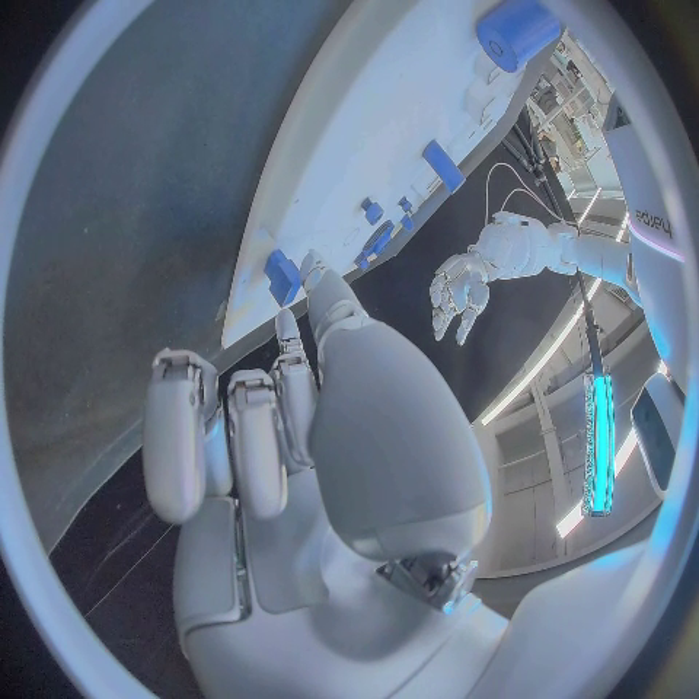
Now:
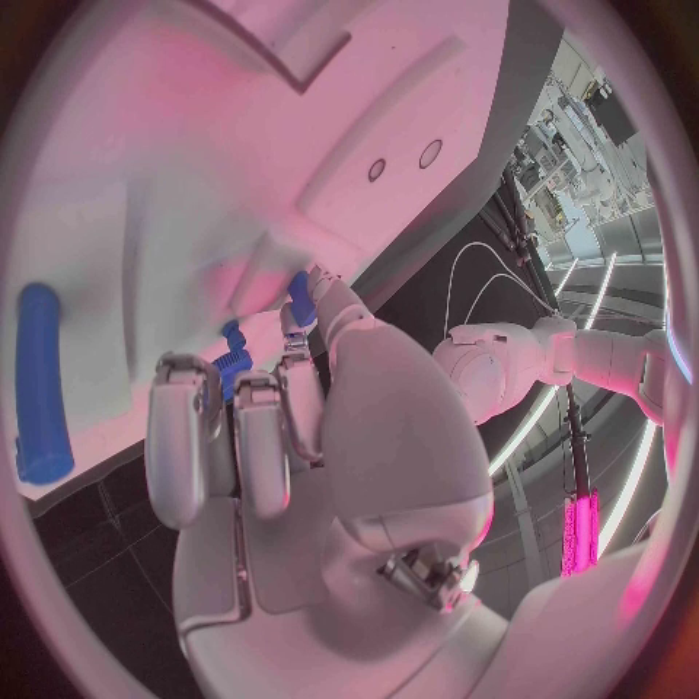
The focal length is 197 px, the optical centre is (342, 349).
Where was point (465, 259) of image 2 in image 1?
[494, 177]
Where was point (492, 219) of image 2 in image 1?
[513, 145]
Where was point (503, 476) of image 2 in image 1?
[529, 400]
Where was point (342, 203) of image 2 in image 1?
[454, 146]
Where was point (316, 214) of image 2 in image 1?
[447, 150]
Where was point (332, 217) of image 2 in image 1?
[450, 152]
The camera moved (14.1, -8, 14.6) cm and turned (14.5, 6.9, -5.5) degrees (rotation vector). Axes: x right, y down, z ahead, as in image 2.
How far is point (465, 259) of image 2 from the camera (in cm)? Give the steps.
Same point in image 1: (494, 177)
Lens distortion: too large to triangulate
Depth by eye ≈ 55.8 cm
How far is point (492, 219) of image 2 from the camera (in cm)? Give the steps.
Same point in image 1: (513, 145)
Lens distortion: too large to triangulate
Depth by eye ≈ 47.8 cm
